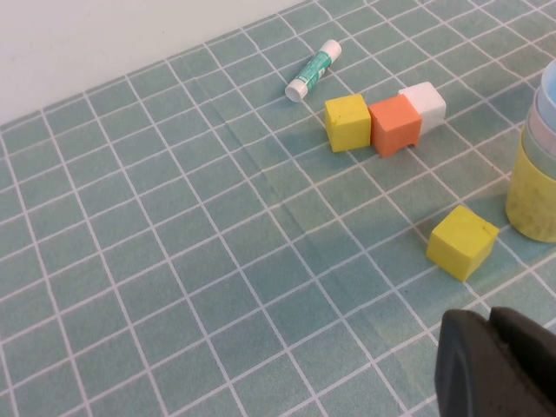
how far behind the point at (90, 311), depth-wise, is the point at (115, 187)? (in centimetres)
Relative to the camera, the point at (115, 187) is deeper than the point at (90, 311) by 7.3 centimetres.
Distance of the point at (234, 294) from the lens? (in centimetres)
The camera is separated from the point at (234, 294) by 41.5 centimetres.
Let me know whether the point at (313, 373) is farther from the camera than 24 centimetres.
Yes.
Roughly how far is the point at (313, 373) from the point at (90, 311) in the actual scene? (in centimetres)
As the crow flies, the point at (313, 373) to the point at (90, 311) is 18.1 centimetres.
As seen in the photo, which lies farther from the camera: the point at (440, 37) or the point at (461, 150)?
Between the point at (440, 37) and the point at (461, 150), the more distant from the lens is the point at (440, 37).
